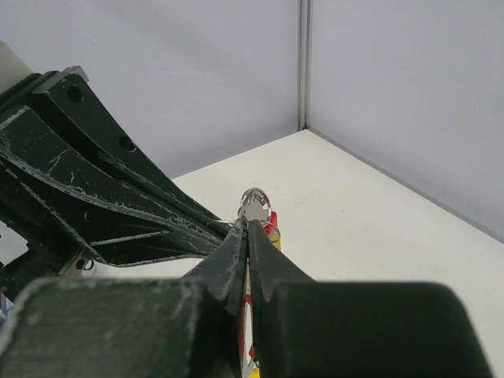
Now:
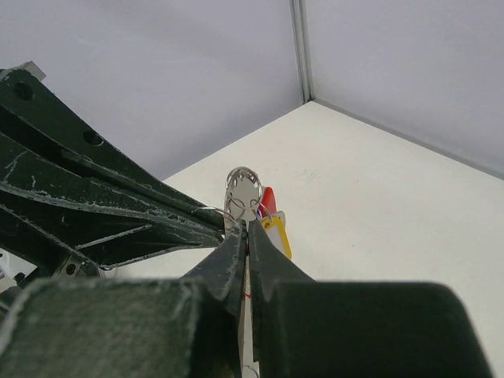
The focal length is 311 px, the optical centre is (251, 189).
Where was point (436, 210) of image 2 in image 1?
[414, 248]
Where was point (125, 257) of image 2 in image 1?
[135, 259]
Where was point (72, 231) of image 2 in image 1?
[95, 228]
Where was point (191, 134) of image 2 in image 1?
[187, 145]
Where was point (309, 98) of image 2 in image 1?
[304, 126]
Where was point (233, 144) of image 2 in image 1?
[226, 160]
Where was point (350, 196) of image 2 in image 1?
[335, 225]
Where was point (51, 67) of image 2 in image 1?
[60, 61]
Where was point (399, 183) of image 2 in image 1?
[381, 219]
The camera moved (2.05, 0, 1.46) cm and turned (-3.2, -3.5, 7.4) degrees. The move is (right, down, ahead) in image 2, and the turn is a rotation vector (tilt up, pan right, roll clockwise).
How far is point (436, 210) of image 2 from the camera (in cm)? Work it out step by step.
Same point in image 1: (414, 248)
Lens distortion: small
Corrected for the turn = (414, 248) rotated by (3.2, 3.5, -7.4) degrees = (443, 209)
Shift in x = 443 - 436 = 7 px, too small to triangulate
Depth by eye ≈ 55.1 cm
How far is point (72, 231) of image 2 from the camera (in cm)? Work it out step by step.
Same point in image 1: (95, 228)
Lens distortion: small
Corrected for the turn = (95, 228) rotated by (3.2, 3.5, -7.4) degrees = (124, 228)
Shift in x = 124 - 72 = 52 px
Pixels from centre = 124 - 251 = -127 px
Depth = (focal length · move right - pixels from centre · move ahead) / shift = (311 · 2.05 - (-127) · 1.46) / 52 = (637.55 - (-185.42)) / 52 = 822.97 / 52 = 15.8 cm
